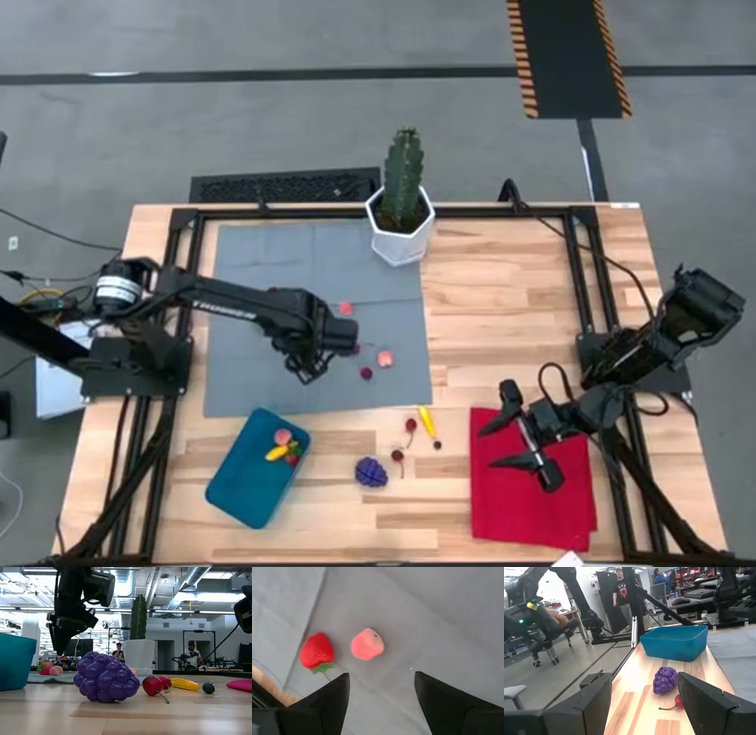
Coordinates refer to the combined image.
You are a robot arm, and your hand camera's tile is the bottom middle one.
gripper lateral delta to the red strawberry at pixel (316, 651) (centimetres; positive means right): -6.8
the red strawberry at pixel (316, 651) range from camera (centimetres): 17.1
